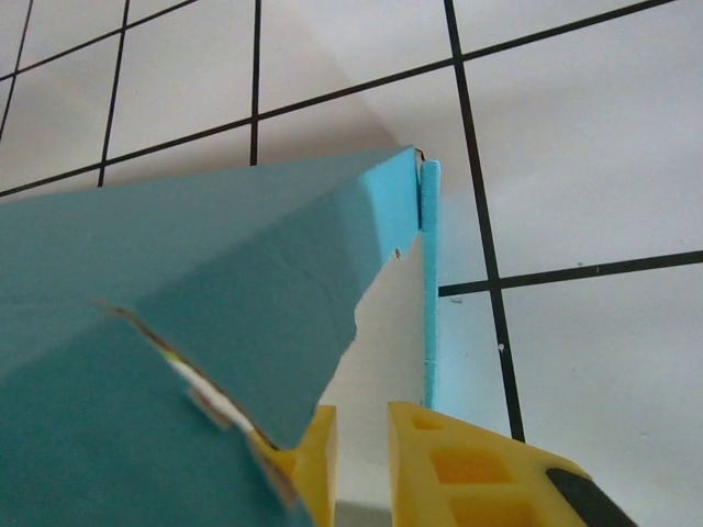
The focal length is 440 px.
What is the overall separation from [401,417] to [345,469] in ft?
0.280

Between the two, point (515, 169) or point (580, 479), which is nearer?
point (580, 479)

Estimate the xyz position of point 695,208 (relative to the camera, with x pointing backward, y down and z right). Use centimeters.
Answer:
(-13.8, -1.9, 11.1)

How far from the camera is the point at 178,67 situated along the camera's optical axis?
24.7 centimetres

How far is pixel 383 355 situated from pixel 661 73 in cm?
14.2

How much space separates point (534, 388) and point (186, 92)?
22.6 centimetres

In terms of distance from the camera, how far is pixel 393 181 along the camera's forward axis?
0.393 ft

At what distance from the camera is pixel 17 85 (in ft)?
0.992

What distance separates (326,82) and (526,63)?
0.089 meters

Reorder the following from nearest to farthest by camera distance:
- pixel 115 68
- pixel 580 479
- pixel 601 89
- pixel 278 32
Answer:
pixel 580 479, pixel 601 89, pixel 278 32, pixel 115 68

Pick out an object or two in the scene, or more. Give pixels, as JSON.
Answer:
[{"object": "paper box", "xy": [220, 243]}]

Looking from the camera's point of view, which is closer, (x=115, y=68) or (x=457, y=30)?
(x=457, y=30)

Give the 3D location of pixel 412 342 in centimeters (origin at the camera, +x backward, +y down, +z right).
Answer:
(-15.7, 2.7, 2.2)

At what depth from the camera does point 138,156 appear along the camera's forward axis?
9.34 inches

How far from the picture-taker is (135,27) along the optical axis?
273 millimetres

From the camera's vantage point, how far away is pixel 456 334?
0.502 feet

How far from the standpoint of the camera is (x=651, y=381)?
129 millimetres

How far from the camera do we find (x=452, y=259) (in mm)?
161
